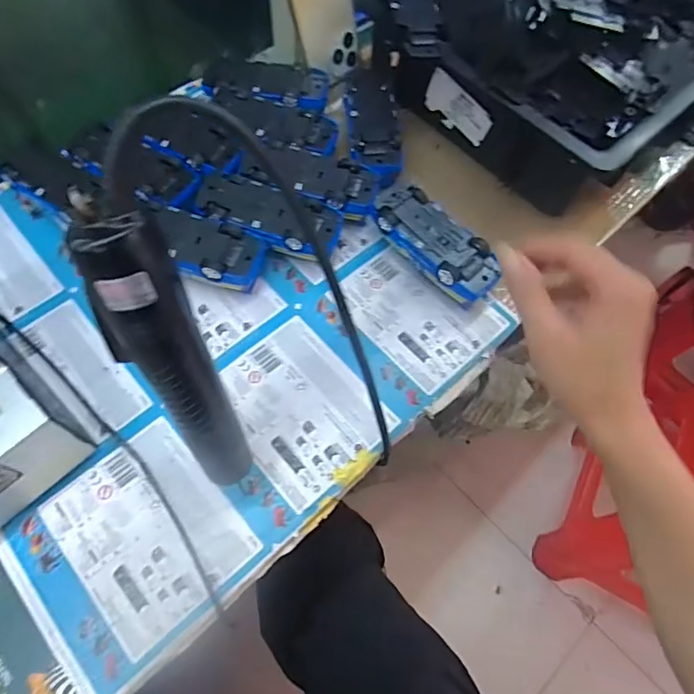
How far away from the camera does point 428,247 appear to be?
441mm

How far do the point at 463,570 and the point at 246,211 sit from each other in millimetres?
915

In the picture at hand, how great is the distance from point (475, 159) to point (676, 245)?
1271mm

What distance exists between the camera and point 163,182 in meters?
0.457

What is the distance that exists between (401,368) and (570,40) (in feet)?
1.084

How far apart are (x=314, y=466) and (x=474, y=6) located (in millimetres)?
444

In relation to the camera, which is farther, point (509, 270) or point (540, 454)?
point (540, 454)

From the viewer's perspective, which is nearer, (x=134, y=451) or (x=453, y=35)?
(x=134, y=451)

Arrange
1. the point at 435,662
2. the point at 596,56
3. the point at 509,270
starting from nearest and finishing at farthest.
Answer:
the point at 509,270, the point at 596,56, the point at 435,662

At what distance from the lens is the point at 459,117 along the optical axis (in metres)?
0.516

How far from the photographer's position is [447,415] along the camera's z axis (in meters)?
0.628

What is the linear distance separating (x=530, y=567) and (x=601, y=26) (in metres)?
0.971

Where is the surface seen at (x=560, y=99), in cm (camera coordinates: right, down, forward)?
(19.7, -22.8, 46.2)

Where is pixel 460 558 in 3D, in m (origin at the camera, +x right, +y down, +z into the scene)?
(0.240, 0.450, 1.065)

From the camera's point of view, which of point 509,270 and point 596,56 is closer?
point 509,270

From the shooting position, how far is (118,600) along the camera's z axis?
0.347 m

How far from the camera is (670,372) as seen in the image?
1059 mm

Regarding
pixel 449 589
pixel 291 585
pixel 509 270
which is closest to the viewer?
pixel 509 270

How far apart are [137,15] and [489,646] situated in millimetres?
1330

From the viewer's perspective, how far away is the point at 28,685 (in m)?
0.324

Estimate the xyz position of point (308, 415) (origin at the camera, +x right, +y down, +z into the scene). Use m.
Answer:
(-0.031, 0.055, 0.407)

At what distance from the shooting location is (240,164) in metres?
0.474

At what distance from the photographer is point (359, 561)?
654 millimetres
